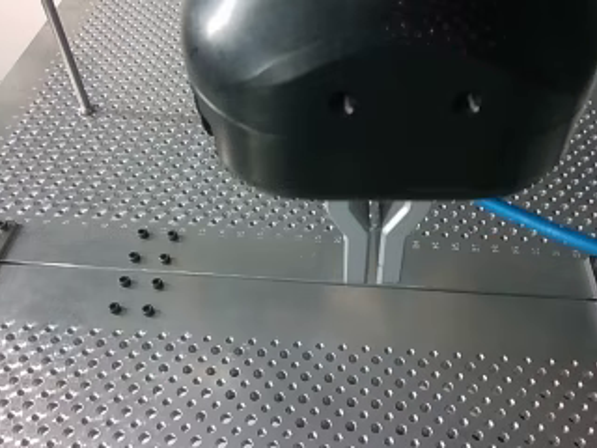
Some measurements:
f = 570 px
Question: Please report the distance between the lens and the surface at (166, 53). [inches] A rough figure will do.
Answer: 32 in.

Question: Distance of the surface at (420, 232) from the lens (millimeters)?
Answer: 580 mm.

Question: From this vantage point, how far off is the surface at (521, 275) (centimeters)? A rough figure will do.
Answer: 54 cm.

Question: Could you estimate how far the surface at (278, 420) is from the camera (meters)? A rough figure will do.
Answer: 0.46 m.

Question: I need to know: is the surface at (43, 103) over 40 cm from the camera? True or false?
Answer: True.

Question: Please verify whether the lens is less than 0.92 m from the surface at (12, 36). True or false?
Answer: False.

